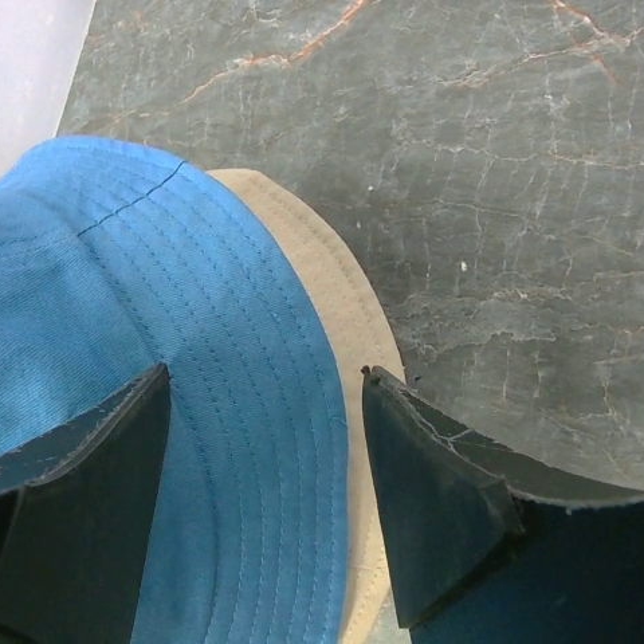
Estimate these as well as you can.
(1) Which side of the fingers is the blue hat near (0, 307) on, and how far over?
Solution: 7.2 cm left.
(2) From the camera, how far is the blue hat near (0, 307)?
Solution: 14.3 cm.
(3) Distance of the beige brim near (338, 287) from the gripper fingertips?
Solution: 6.4 cm.
